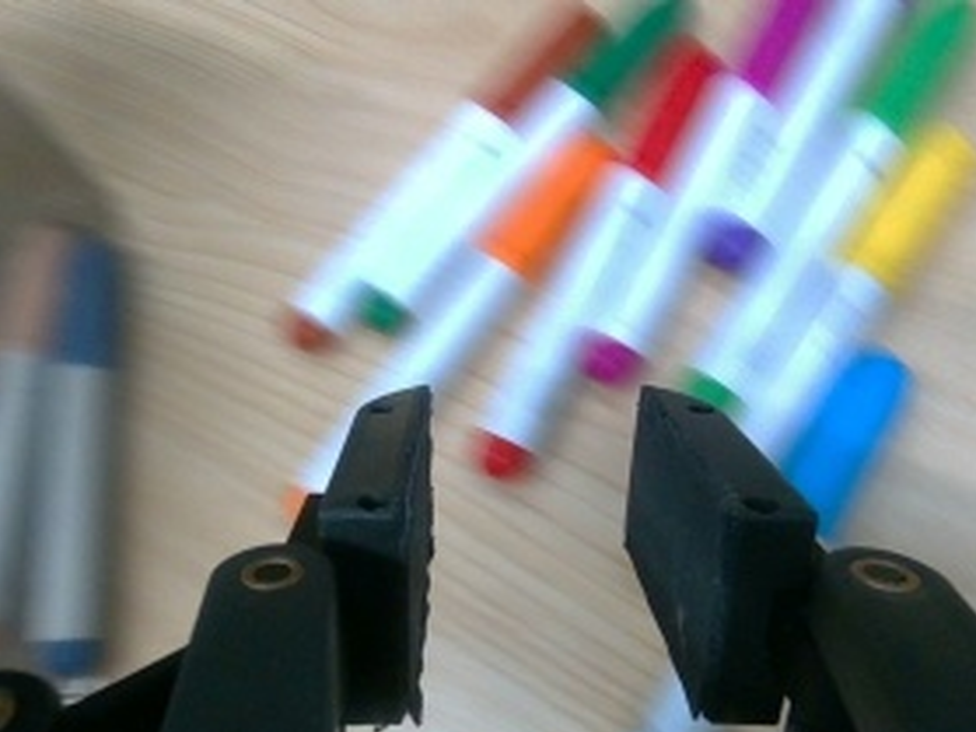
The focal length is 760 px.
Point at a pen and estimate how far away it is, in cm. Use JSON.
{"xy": [68, 523], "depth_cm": 21.7}
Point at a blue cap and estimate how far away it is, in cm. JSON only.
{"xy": [841, 443], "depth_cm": 17.4}
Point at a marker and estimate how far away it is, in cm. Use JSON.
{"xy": [460, 159], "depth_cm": 22.2}
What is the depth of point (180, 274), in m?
0.254
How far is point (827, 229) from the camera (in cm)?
18.9
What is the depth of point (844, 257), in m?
0.186
